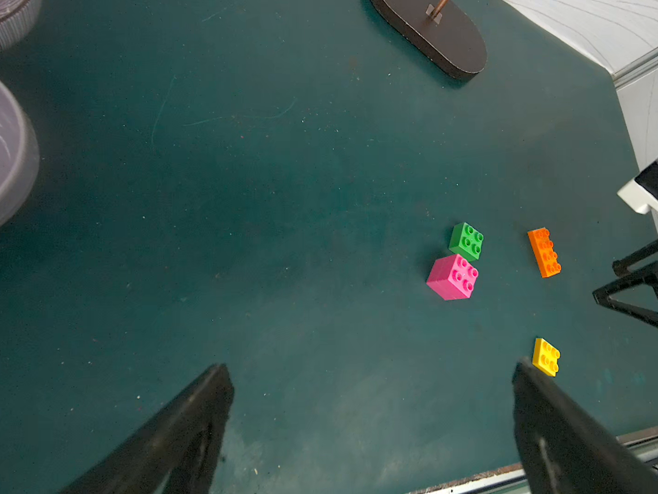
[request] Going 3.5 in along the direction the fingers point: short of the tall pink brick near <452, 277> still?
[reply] yes
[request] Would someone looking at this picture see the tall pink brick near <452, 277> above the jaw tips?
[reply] Yes.
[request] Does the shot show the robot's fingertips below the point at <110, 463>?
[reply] No.
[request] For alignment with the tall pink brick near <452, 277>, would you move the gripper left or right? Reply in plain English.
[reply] To line up with the tall pink brick near <452, 277>, the gripper must shift right.
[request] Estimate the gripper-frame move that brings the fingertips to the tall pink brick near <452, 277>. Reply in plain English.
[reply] In the gripper's own frame, the offset from the fingertips to the tall pink brick near <452, 277> is 3.0 in to the right, 4.4 in down and 7.4 in forward.
